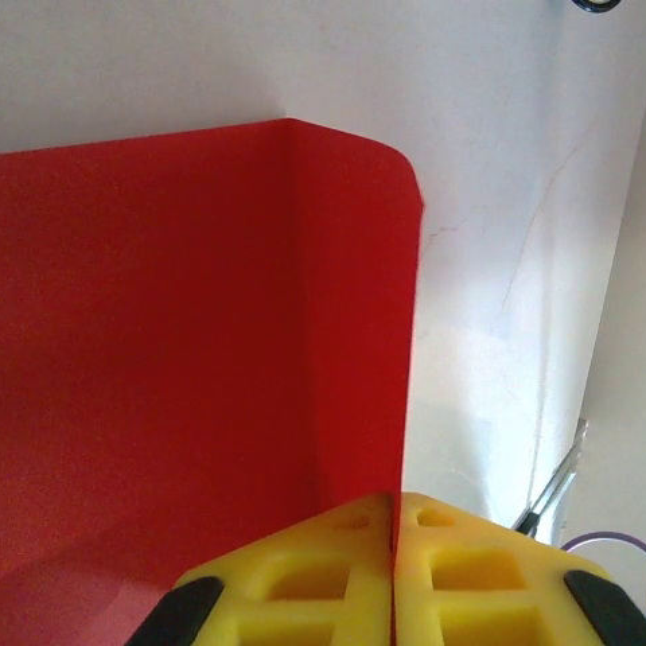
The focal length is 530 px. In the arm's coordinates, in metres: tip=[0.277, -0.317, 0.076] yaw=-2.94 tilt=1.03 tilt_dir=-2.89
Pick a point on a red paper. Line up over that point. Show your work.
Red paper: pixel (185, 310)
Going straight down, the gripper lands at: (187, 428)
Gap right in the picture ≈ 0.005 m
Gap up in the picture ≈ 0.028 m
Picture right, in the arm's axes = (cos(yaw), sin(yaw)) = (cos(-2.94), sin(-2.94)) = (-0.980, -0.200)
Picture up, in the arm's axes = (-sin(yaw), cos(yaw)) = (0.200, -0.980)
Move = gap right × picture right + gap up × picture up = 0.005 × (-0.980, -0.200) + 0.028 × (0.200, -0.980) = (0.001, -0.028) m
Goal = tip + move = (0.277, -0.317) + (0.001, -0.028) = (0.278, -0.345) m
Length of the move = √(0.001² + (-0.028)²) = 0.028 m
Lined up to begin with (within 0.02 m)? 0.028 ≥ 0.02, so no
